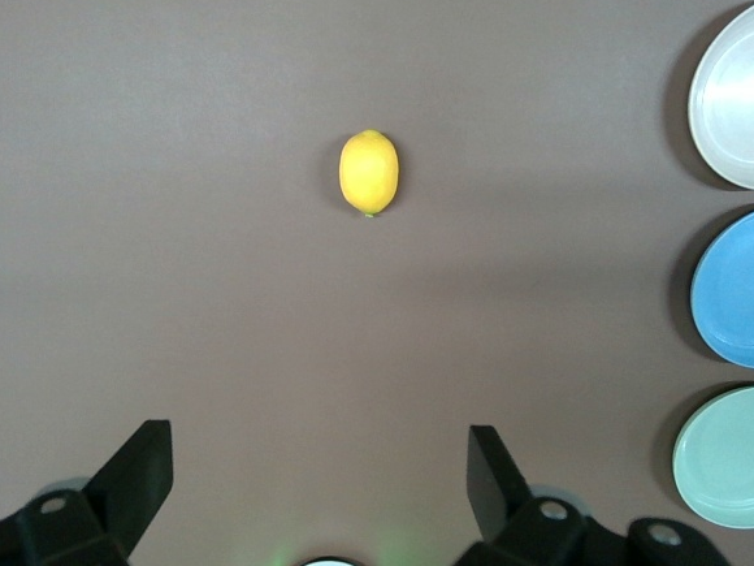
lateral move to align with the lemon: Right: 0.03 metres.
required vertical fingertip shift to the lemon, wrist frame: Up: 0.13 metres.
